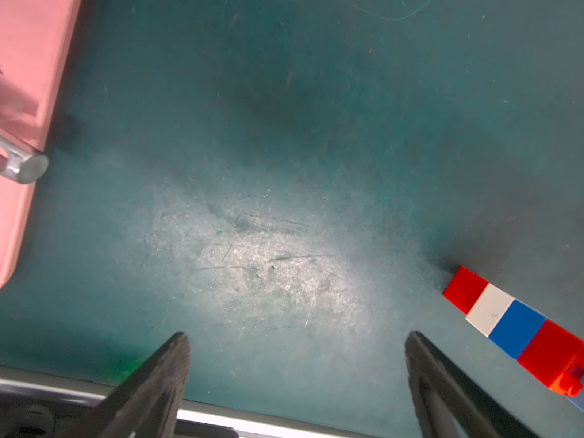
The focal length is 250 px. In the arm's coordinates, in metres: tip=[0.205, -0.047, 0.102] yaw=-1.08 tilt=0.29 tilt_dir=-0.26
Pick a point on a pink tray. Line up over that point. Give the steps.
Pink tray: at (31, 25)
Spot straight below the gripper: (272, 252)
Error right in the image ≈ -0.117 m
Error up in the image ≈ 0.127 m
Image right, in the arm's axes = (cos(yaw), sin(yaw)) = (cos(-1.08), sin(-1.08)) = (0.471, -0.882)
Image up, in the arm's axes = (-sin(yaw), cos(yaw)) = (0.882, 0.471)
Move = error right × image right + error up × image up = -0.117 × (0.471, -0.882) + 0.127 × (0.882, 0.471) = (0.057, 0.163) m
New position = tip + move = (0.205, -0.047) + (0.057, 0.163) = (0.262, 0.116) m
Length of the move = √(0.057² + 0.163²) = 0.173 m
Lined up already (within 0.02 m)? 0.173 ≥ 0.02, so no
